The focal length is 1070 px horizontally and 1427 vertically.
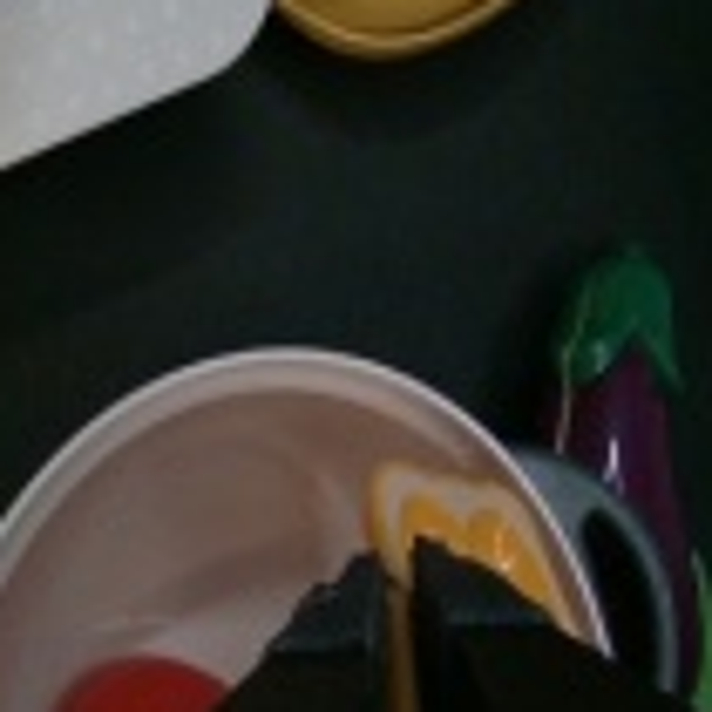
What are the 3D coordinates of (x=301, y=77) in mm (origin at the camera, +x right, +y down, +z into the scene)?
(-12, -46, 242)

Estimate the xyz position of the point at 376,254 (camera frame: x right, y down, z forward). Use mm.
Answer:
(5, -17, 244)

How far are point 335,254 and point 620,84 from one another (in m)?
0.078

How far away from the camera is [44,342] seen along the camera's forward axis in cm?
22.4

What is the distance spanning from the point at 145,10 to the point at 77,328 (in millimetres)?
53

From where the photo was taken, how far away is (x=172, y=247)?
0.763 feet

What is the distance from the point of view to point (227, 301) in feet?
0.771

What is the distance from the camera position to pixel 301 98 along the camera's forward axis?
0.242 meters

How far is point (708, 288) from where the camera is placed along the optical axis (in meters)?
0.265

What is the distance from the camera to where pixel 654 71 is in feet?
0.867

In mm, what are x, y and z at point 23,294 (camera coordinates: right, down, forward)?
(-69, -9, 224)

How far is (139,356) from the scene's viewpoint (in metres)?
0.229

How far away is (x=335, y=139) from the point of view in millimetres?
243

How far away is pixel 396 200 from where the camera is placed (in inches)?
9.67
